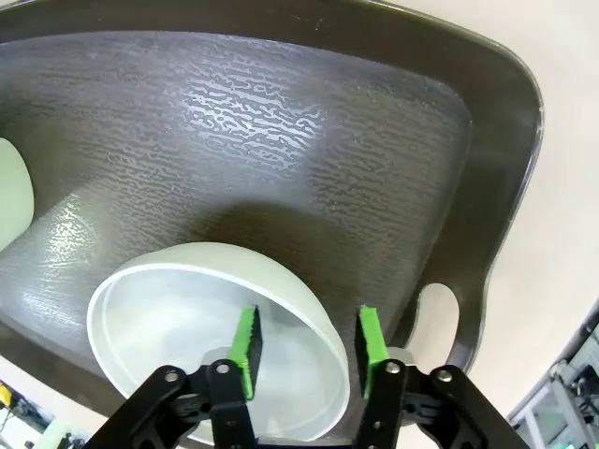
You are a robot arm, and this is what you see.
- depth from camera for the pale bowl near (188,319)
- 0.162 meters
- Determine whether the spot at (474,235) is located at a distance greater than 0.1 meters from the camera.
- yes
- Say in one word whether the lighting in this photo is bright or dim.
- Bright
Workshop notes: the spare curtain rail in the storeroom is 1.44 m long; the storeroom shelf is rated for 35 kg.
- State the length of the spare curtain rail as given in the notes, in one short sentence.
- The spare curtain rail is 1.44 m long.
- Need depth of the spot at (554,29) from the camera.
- 0.097 meters
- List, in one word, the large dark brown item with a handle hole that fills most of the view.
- Tray
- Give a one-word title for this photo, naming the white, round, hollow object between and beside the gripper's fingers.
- Bowl
